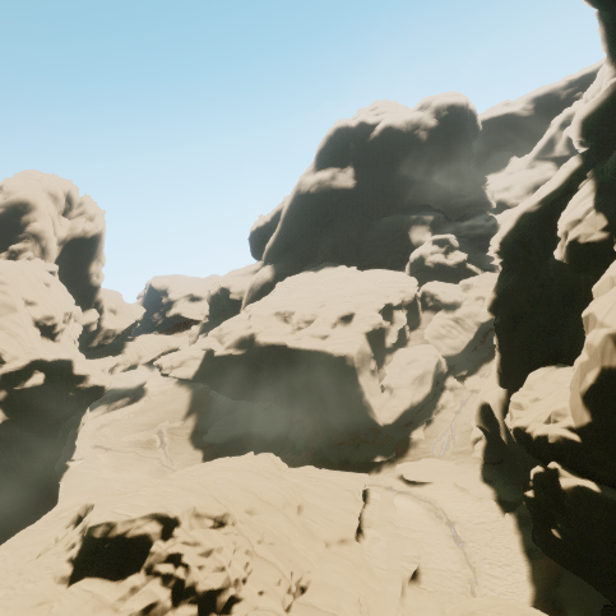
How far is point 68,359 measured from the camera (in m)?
46.7

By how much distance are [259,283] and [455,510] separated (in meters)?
56.2

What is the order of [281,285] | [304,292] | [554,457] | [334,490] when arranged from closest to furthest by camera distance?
[554,457]
[334,490]
[304,292]
[281,285]

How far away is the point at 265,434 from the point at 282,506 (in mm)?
30695

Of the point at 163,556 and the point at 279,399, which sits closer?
the point at 163,556

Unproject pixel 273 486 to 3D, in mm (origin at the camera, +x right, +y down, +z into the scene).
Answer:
(-2055, 10789, 25851)

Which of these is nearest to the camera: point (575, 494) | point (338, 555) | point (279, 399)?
point (575, 494)

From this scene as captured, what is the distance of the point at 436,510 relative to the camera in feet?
101

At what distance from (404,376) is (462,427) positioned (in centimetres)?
759

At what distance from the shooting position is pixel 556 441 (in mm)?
16474

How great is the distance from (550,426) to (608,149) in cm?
1483

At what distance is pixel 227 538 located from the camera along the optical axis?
19652 mm

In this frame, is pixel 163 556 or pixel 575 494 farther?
pixel 163 556

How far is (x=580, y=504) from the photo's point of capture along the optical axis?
14982 mm

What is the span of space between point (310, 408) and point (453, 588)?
2415 cm

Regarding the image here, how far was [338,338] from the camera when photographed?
155ft

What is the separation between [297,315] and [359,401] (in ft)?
48.0

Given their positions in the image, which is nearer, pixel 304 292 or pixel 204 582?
pixel 204 582

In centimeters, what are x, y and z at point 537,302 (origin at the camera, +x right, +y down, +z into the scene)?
(1452, -39, 2539)

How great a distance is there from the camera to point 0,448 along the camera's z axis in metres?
44.0

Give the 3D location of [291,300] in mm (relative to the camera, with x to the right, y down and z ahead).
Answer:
(-2261, -1274, 57836)

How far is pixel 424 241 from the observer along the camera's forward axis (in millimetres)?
66471

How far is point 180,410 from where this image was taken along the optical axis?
7769cm
